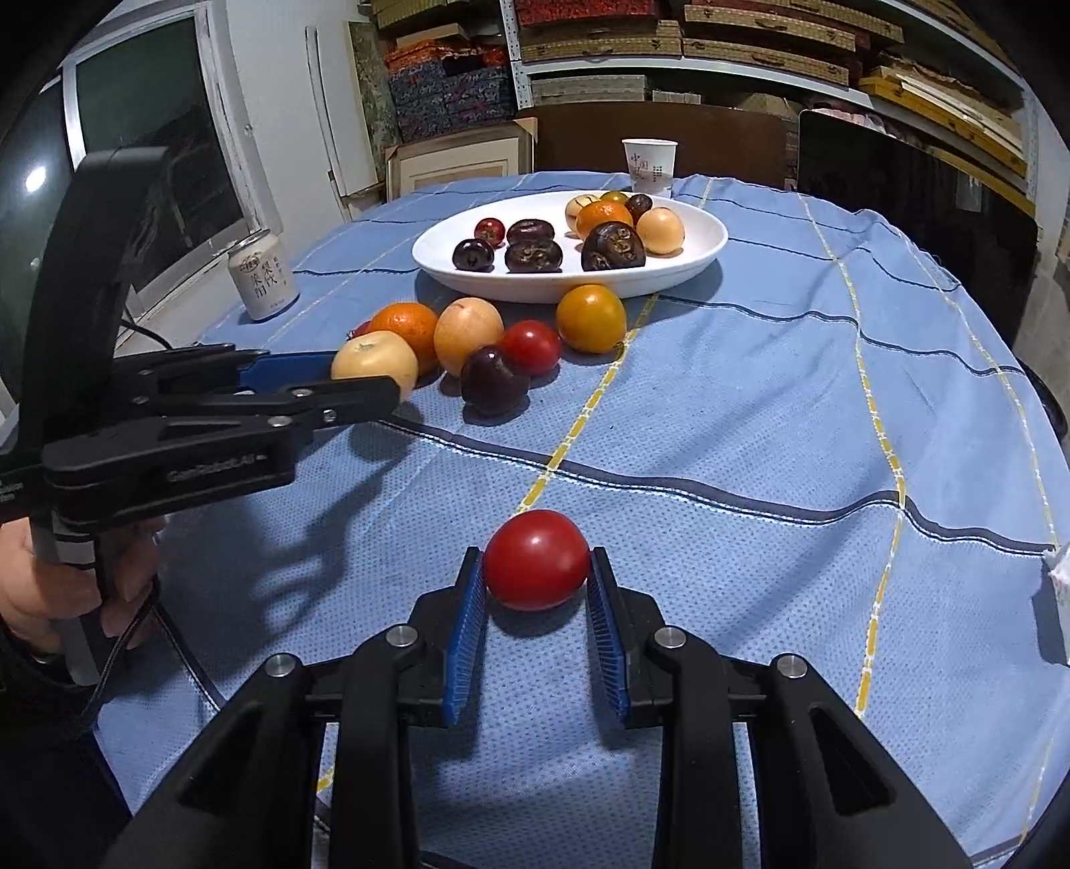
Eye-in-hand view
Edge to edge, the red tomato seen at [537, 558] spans 0.032 meters.
